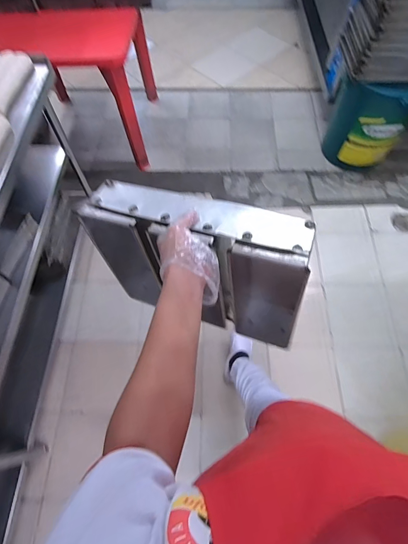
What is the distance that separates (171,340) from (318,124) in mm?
2259

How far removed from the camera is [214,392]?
4.627 ft

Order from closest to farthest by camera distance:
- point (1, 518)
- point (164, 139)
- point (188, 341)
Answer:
point (188, 341), point (1, 518), point (164, 139)

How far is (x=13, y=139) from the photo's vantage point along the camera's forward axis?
91.0 centimetres

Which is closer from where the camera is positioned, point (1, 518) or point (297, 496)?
point (297, 496)

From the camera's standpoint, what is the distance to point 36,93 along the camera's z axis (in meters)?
1.02

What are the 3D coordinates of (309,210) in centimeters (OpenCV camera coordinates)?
(59.3, -35.1, 175.0)

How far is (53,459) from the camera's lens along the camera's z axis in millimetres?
1310

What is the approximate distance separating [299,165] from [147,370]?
1900mm

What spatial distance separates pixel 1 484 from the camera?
1132 mm

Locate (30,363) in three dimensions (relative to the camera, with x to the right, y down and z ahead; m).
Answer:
(-0.712, 0.374, 1.311)

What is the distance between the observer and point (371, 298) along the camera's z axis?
1569mm

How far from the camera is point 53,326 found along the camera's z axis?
1.42 m

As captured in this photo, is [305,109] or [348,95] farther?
[305,109]

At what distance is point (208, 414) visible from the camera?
137.9cm

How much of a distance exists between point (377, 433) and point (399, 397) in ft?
0.64

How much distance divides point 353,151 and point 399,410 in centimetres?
135.3

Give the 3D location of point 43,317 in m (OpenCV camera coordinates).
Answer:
(-0.707, 0.196, 1.395)

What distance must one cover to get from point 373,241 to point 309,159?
693 millimetres

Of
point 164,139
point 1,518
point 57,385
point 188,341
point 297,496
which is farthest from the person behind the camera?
point 164,139

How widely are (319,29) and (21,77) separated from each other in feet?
7.23

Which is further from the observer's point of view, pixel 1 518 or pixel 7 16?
pixel 7 16

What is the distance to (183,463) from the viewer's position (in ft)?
4.19
